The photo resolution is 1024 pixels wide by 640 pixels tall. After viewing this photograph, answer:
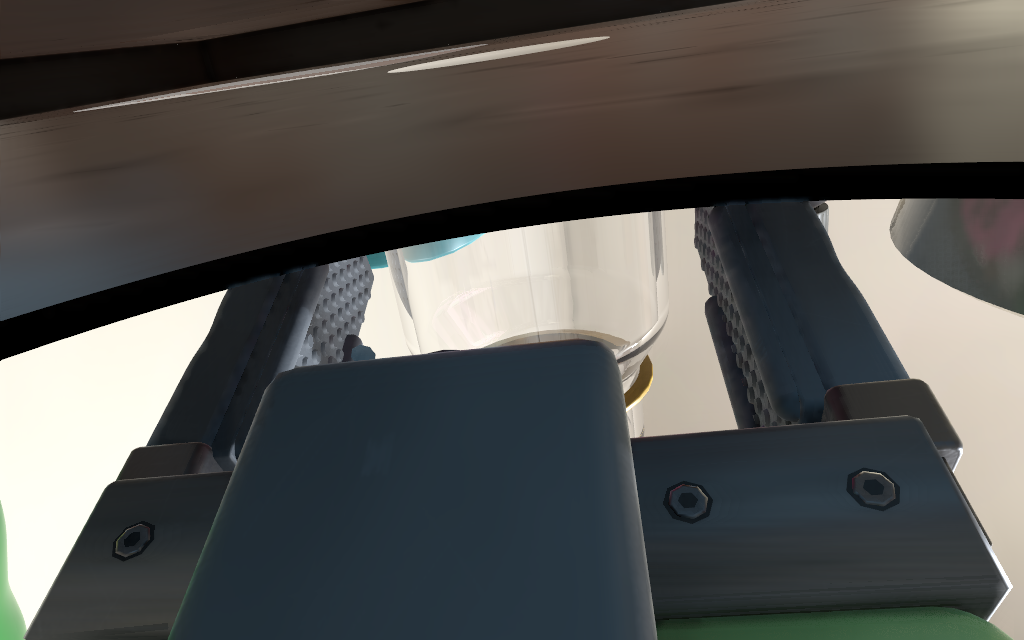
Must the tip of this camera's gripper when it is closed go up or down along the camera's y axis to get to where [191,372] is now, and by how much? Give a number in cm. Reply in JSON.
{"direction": "down", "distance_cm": 3.4}

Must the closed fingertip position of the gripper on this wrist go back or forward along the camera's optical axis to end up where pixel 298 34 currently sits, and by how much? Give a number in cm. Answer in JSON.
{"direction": "forward", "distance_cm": 19.3}

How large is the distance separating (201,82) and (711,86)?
0.393m

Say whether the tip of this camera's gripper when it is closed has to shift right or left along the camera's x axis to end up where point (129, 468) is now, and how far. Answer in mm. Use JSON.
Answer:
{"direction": "left", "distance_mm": 56}

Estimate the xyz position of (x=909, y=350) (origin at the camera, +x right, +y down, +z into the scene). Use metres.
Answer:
(0.863, 0.066, 1.455)

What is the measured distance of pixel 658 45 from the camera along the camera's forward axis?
79 millimetres

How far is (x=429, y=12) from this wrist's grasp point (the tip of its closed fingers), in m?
0.215

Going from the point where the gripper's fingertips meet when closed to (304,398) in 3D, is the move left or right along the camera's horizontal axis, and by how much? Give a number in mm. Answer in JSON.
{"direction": "left", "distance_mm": 20}

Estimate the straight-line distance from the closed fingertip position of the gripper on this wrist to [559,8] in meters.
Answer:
0.195

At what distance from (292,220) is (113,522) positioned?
0.241ft

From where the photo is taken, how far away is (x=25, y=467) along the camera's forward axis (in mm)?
331

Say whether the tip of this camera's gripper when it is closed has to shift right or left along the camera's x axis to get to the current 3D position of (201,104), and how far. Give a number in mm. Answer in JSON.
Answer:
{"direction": "left", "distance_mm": 57}

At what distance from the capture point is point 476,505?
0.046m

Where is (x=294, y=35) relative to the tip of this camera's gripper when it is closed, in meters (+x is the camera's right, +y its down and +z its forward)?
(-0.116, -0.124, 0.194)

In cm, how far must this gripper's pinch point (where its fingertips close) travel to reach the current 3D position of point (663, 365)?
152.7

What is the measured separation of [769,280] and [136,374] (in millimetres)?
392

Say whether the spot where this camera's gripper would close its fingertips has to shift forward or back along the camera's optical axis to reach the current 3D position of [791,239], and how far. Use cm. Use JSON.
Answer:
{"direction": "back", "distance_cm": 4.6}

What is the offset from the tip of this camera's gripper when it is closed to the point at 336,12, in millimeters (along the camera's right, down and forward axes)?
(-83, -117, 153)

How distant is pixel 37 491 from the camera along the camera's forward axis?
0.337 m

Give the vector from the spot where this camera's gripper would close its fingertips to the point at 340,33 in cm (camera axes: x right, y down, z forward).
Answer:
(-9.0, -12.2, 18.7)
